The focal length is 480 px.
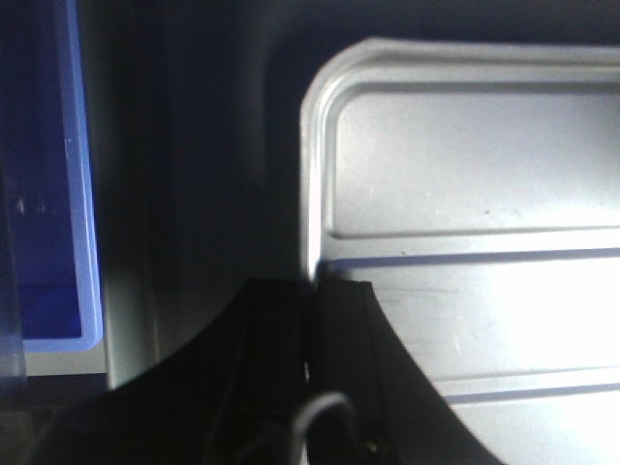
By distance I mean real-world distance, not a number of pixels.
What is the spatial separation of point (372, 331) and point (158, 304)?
0.066 m

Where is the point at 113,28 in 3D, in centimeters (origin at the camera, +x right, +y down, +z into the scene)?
(-4.4, -4.3, 11.5)

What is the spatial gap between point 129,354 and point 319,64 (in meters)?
0.091

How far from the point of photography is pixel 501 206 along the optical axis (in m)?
0.122

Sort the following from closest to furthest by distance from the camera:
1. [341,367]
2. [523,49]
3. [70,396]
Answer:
[341,367], [523,49], [70,396]

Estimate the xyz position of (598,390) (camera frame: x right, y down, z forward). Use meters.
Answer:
(0.088, 0.053, 0.140)

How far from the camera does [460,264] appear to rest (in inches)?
4.97

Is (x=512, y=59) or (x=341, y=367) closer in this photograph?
(x=341, y=367)

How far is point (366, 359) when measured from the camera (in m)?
0.084

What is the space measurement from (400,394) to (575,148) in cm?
8.3

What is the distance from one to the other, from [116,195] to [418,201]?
0.077m

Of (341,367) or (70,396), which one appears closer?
(341,367)

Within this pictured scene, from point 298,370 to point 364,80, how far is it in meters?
0.067

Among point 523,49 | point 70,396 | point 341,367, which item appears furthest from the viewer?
point 70,396

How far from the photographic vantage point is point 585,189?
12.3 centimetres

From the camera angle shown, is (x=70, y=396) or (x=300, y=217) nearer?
(x=300, y=217)

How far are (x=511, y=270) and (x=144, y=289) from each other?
0.323 ft

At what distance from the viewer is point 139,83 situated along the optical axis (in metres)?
0.119

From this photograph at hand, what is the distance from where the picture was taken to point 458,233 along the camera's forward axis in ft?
0.407

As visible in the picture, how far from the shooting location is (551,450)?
0.145m

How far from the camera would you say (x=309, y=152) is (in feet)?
0.366

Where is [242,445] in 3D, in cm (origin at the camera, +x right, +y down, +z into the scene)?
(-0.8, 3.5, 7.2)

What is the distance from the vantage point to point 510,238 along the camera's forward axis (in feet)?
0.412
